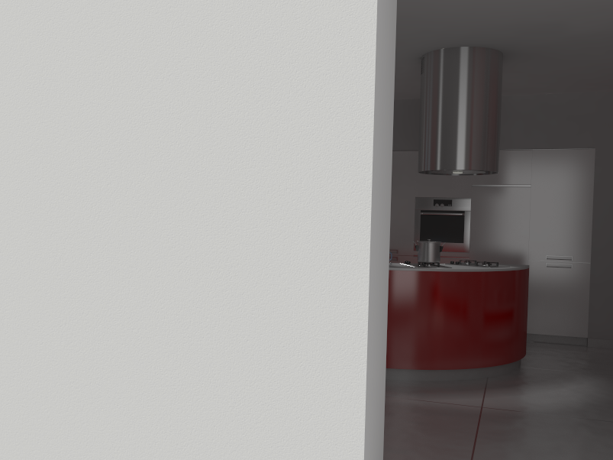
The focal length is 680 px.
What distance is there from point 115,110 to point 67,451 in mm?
1112

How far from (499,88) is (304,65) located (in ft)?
12.9

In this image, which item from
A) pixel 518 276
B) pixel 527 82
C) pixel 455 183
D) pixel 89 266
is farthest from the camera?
pixel 455 183

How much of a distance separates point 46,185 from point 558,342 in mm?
6280

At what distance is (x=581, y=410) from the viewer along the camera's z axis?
4606mm

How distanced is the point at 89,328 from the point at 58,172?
20.3 inches

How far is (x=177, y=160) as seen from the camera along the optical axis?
203cm

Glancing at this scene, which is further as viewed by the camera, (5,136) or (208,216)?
(5,136)

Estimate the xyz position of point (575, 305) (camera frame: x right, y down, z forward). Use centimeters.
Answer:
(278, 78, 713)

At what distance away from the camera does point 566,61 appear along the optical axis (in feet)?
18.9

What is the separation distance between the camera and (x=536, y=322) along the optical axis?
724cm

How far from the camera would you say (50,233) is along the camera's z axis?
217cm

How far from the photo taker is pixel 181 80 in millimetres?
2026

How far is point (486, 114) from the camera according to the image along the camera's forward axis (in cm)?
537

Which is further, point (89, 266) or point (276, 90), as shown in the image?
point (89, 266)

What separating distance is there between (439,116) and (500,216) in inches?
90.4

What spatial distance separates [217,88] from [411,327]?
11.9 ft

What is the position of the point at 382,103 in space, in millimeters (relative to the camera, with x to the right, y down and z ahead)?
(215, -362, 1959)

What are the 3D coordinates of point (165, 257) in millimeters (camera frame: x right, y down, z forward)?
(-431, 85, 2047)

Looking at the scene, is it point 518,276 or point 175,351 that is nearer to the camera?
point 175,351

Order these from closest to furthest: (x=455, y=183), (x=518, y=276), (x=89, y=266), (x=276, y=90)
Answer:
(x=276, y=90), (x=89, y=266), (x=518, y=276), (x=455, y=183)

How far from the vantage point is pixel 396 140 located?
7.65 m

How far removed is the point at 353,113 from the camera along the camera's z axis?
1873mm
